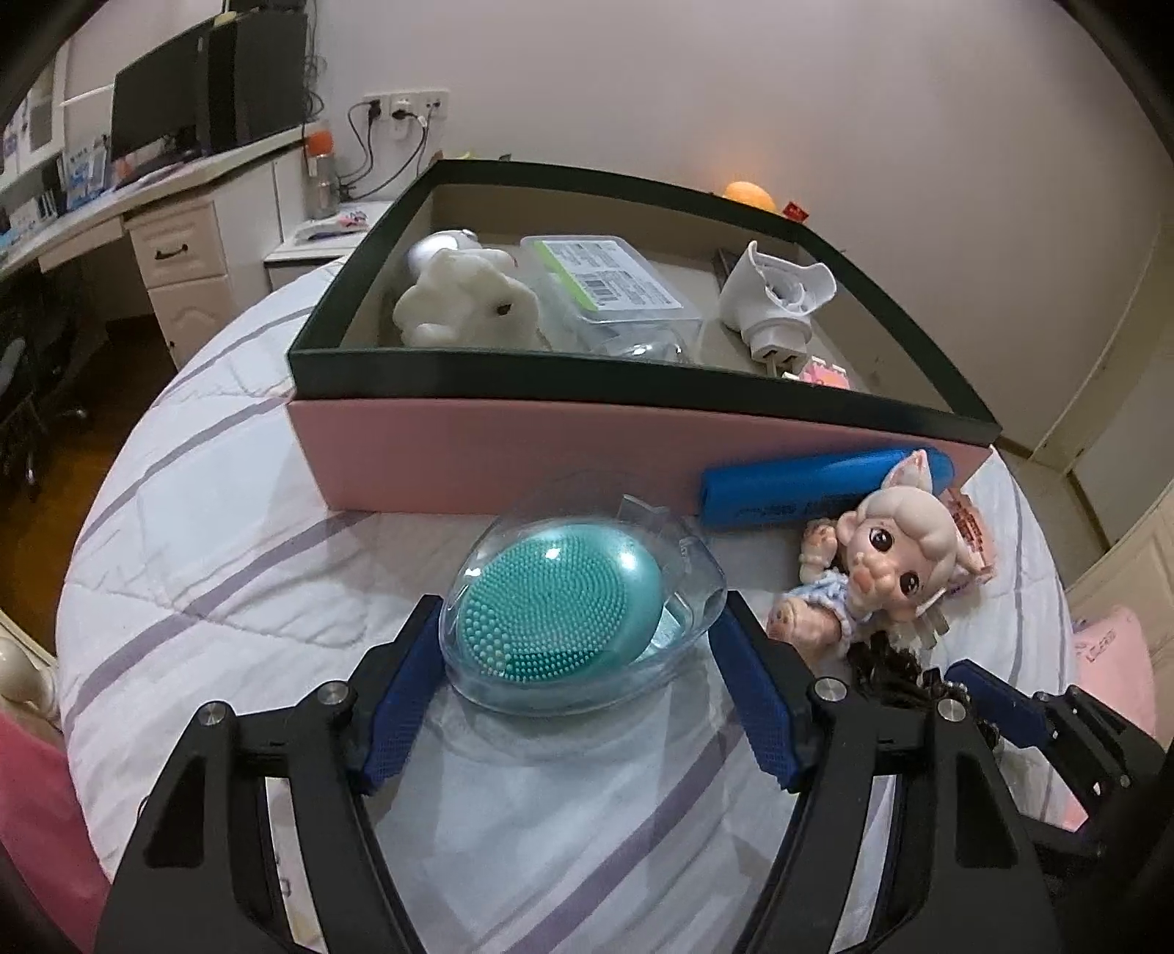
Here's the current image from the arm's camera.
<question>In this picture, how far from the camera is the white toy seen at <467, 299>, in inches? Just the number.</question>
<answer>5.7</answer>
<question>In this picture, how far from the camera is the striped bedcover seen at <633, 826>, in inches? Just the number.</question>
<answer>3.4</answer>
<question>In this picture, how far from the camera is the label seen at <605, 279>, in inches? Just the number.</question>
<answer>7.0</answer>
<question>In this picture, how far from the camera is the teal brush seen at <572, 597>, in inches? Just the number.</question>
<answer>3.9</answer>
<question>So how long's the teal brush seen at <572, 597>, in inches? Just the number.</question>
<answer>1.9</answer>
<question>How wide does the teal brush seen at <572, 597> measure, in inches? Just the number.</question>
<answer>1.3</answer>
